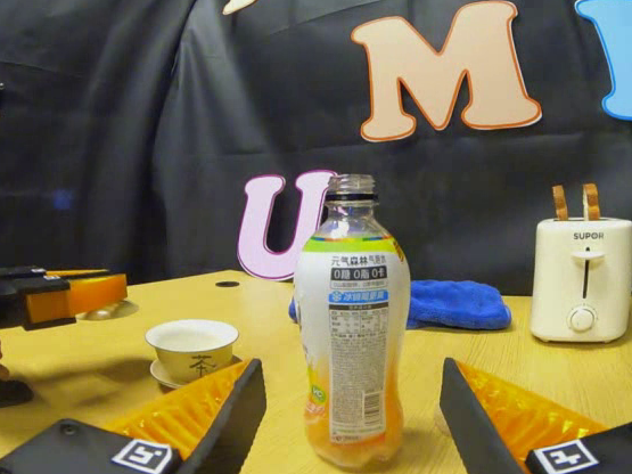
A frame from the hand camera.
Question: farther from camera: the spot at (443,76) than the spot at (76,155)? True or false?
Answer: False.

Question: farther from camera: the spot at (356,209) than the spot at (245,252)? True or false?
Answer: False.

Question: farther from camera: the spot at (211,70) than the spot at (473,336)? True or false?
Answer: True.

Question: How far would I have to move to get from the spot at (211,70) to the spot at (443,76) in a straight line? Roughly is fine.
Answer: Close to 33 in.

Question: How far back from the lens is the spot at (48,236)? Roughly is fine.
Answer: Maybe 33 in.

